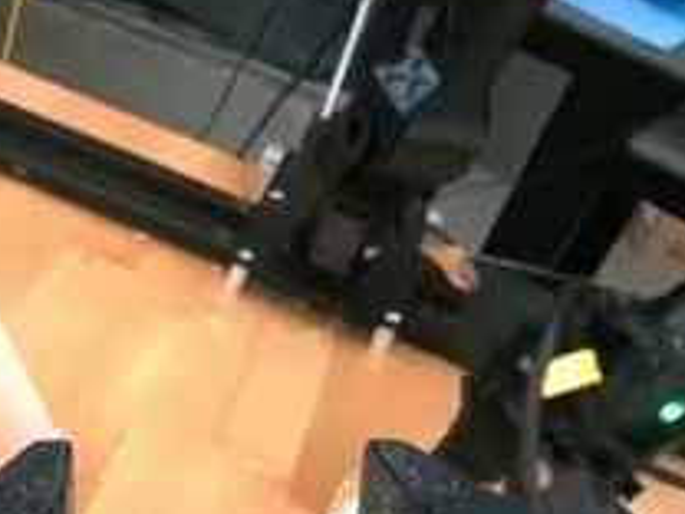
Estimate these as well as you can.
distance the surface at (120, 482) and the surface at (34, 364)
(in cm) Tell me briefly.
Around 9.5 cm.

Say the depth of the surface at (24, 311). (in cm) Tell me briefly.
62.3 cm.

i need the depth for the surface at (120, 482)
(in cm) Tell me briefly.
Estimated at 53.6 cm.

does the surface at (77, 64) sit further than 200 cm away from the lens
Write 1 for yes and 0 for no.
1

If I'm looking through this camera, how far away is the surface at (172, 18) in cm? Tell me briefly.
345.9 cm or so.

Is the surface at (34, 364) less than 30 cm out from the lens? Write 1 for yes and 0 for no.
0

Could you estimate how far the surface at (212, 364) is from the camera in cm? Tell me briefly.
Estimated at 65.4 cm.

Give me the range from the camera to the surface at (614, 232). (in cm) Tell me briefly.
Approximately 120.8 cm.

